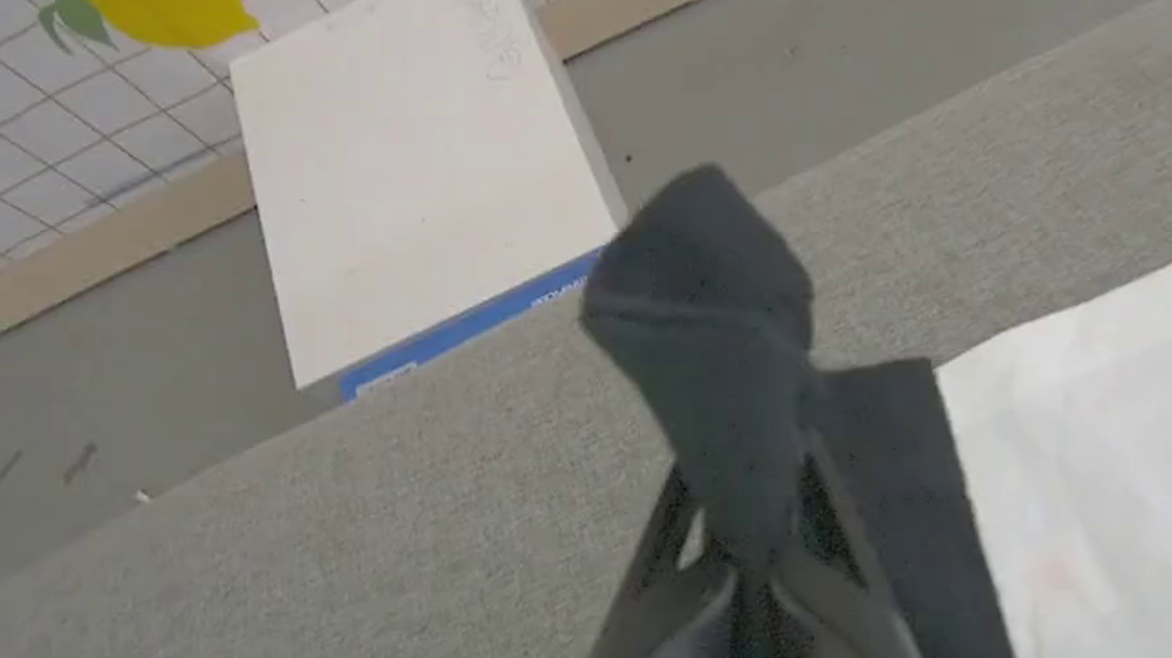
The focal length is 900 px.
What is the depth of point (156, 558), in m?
0.287
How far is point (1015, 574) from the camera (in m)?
0.215
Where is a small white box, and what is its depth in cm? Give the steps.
Location: (439, 200)
Endpoints: (266, 241), (574, 92)
Size in pixels = √((574 − 266)² + (241 − 92)²) = 342 px
Actual size ≈ 23.3 cm
Distance = focal length × actual size / size in pixels = 900 × 23.3 / 342 = 61.3 cm
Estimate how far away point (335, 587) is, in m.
0.265
